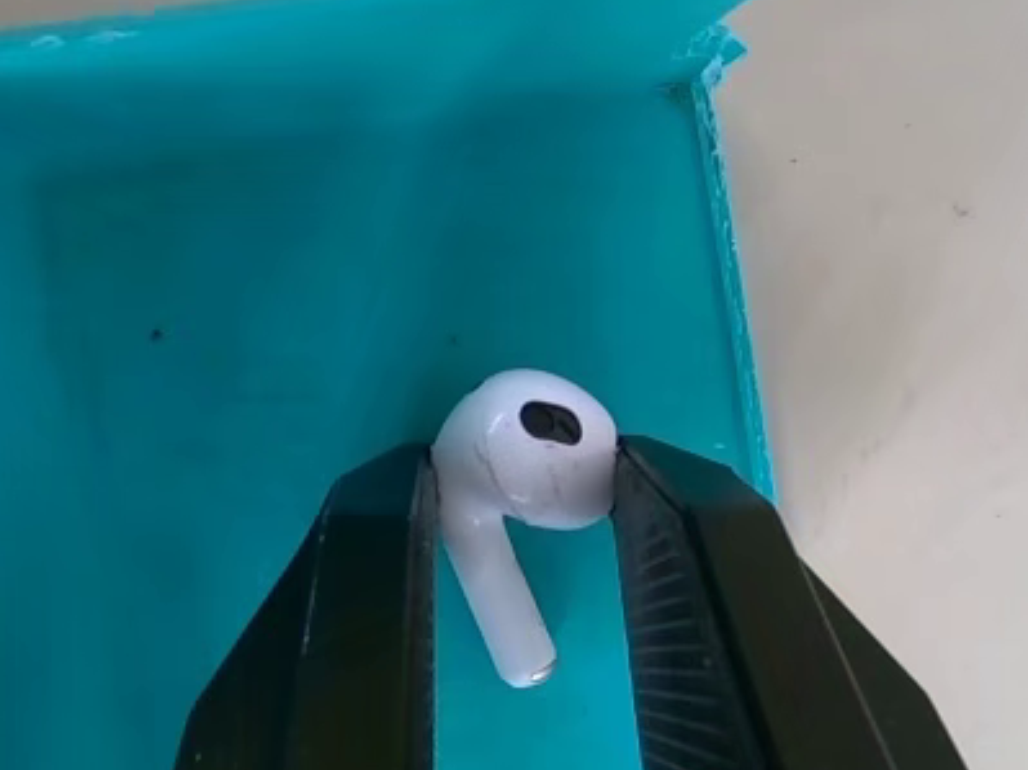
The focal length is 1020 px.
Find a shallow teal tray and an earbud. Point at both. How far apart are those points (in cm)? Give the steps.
Shallow teal tray: at (137, 341), depth ≈ 11.0 cm
Earbud: at (526, 444), depth ≈ 9.6 cm
Offset across the image ≈ 4.3 cm
Depth offset = 11.0 - 9.6 = 1.4 cm
Total distance = √(offset across the image² + depth offset²) = √(4.3² + 1.4²) = 4.5 cm
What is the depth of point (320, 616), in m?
0.069
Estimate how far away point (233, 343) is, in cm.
11.0
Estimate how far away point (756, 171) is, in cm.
12.0
